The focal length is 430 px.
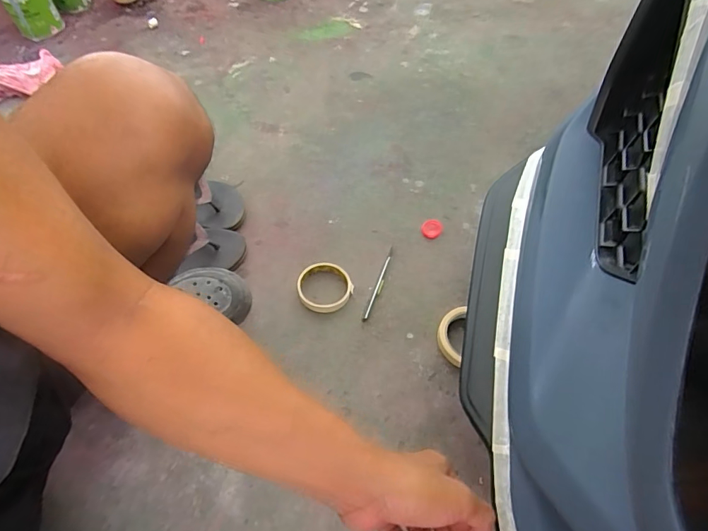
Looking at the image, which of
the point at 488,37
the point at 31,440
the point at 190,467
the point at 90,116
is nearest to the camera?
the point at 90,116

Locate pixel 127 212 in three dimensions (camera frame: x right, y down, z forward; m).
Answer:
(-0.184, -0.043, 0.340)

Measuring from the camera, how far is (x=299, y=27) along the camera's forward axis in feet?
3.575

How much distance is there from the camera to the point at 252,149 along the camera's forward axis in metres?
0.866

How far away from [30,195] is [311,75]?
2.834ft

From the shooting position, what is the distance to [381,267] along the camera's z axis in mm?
719

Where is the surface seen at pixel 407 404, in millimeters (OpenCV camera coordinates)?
(75, 197, 603)

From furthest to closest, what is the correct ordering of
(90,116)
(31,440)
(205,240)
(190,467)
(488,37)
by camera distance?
(488,37) → (205,240) → (190,467) → (31,440) → (90,116)

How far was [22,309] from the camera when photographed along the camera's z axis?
0.740ft

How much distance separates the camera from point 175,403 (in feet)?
0.914

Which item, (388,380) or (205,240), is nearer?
(388,380)

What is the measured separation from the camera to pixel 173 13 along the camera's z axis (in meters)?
1.137

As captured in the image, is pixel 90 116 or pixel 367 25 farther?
pixel 367 25

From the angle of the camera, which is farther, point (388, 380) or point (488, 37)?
point (488, 37)

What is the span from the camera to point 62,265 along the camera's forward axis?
0.224m

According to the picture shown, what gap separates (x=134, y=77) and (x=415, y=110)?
70.9cm

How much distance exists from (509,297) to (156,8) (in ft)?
3.931

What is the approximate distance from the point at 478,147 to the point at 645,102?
1.324 feet

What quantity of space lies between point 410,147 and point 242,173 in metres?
0.331

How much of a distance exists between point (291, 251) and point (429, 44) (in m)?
0.660

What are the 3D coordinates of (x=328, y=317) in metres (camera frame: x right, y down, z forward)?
(-0.041, 0.082, 0.669)

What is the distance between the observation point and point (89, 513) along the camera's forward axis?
1.674ft

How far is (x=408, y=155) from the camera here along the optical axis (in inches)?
33.53
